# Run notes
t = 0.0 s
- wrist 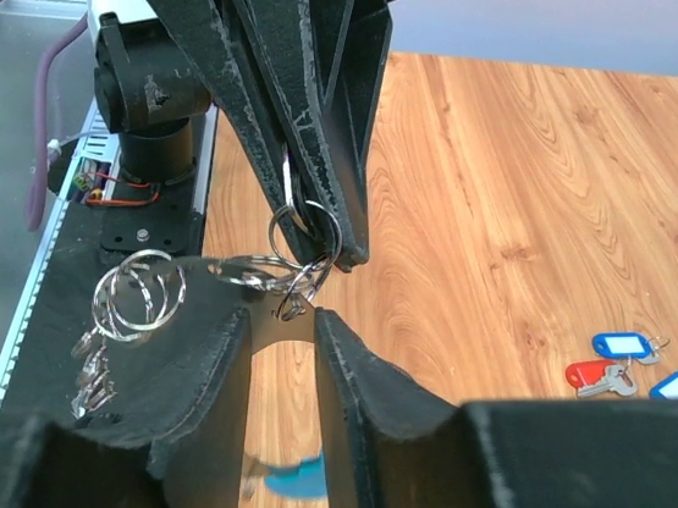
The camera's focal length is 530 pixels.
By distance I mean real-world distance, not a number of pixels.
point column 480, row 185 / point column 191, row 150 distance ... 29 cm
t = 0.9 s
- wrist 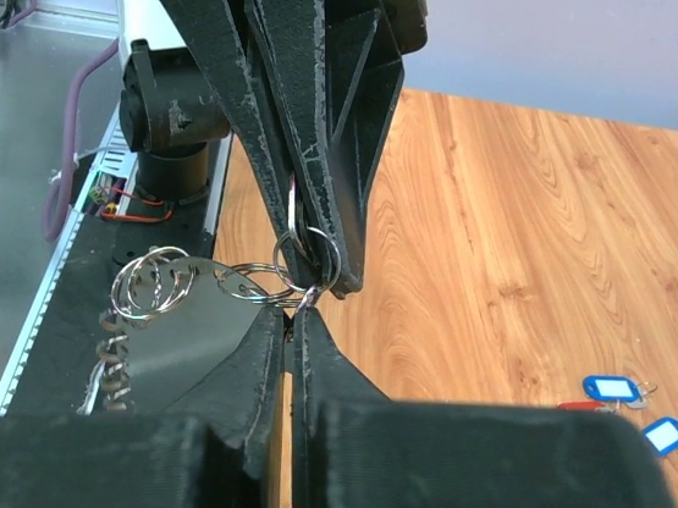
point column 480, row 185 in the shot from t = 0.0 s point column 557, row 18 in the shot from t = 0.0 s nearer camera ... point column 480, row 185 in the shot from t = 0.0 s
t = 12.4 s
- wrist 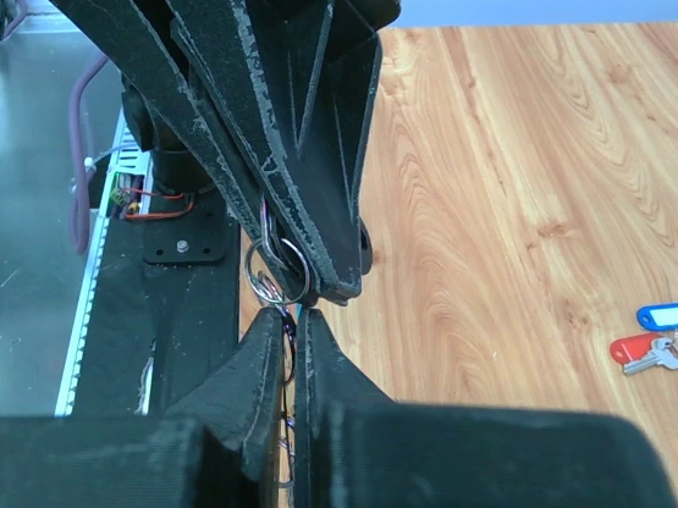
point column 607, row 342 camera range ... 43 cm
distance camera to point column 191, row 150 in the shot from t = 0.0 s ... 46 cm
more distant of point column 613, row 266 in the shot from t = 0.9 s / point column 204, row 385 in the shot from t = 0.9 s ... point column 613, row 266 in the shot from t = 0.9 s
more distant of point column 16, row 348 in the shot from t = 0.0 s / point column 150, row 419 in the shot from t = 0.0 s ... point column 16, row 348 in the shot from t = 0.0 s
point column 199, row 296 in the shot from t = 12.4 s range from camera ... 42 cm
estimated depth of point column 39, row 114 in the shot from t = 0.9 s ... 52 cm
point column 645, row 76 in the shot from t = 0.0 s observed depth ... 74 cm
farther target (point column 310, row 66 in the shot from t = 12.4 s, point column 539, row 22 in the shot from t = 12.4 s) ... point column 539, row 22 in the shot from t = 12.4 s
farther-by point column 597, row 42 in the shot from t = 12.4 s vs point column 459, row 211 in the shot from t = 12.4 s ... 17 cm
